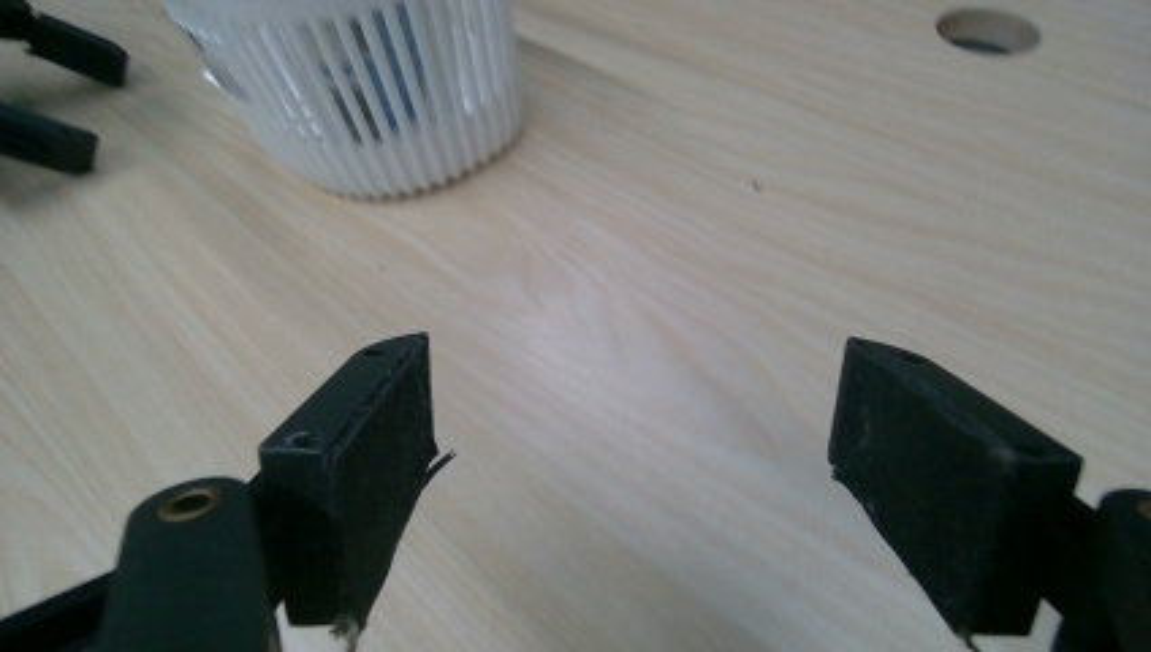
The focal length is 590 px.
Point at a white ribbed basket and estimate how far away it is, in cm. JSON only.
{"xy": [370, 85], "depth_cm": 21.8}
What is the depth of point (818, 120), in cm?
27.6
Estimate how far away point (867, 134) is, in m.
0.268
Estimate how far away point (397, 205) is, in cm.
26.5
